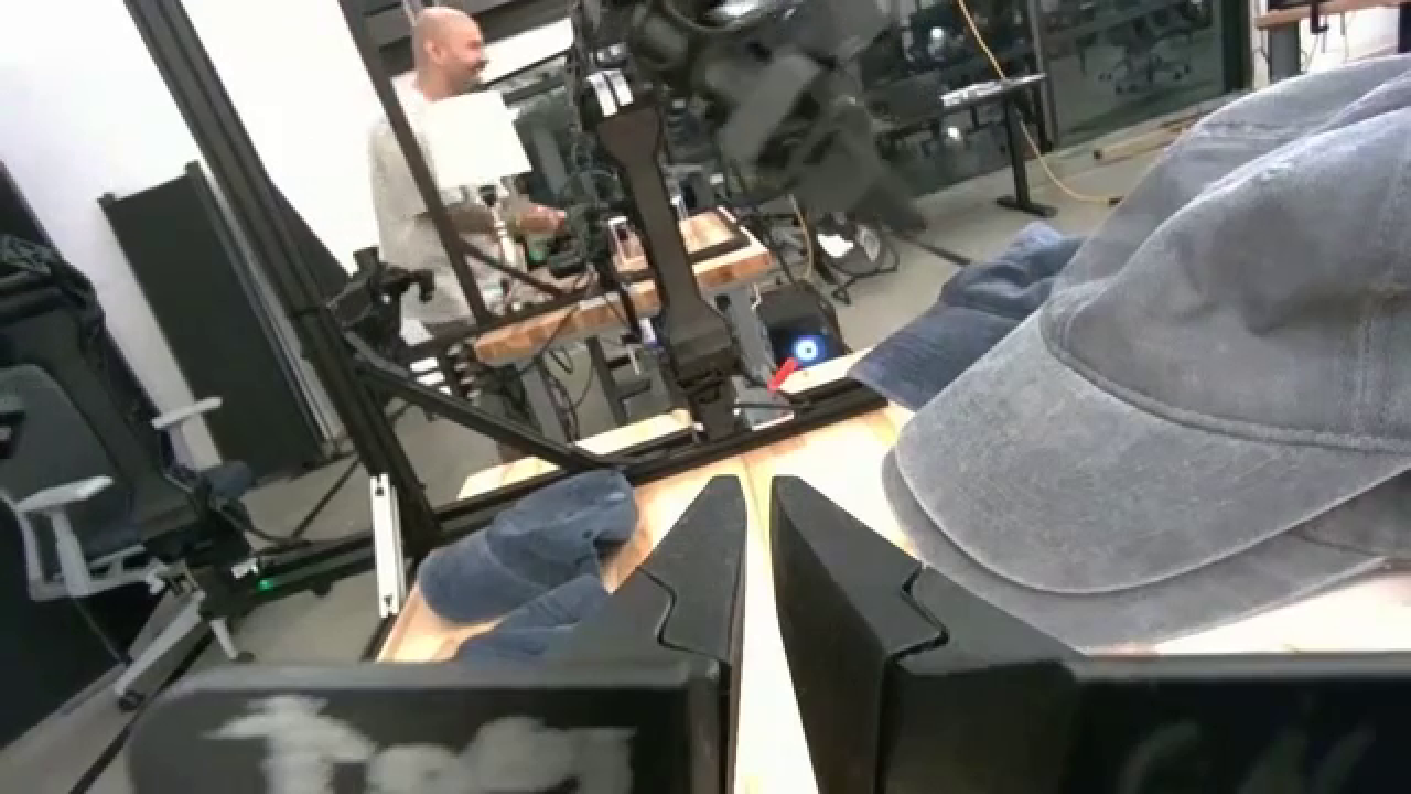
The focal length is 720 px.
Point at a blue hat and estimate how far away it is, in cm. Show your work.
Position in the image: (569, 521)
Edges: (421, 593), (635, 505)
Size in pixels = sqrt((635 - 421)^2 + (593 - 505)^2) = 231 px
Actual size: about 21.7 cm
Depth = focal length * actual size / size in pixels = 720 * 21.7 / 231 = 67.6 cm
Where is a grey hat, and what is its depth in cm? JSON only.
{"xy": [1182, 411], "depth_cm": 22.3}
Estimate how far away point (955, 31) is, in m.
4.057
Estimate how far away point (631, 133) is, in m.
0.676
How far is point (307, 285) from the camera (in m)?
0.709
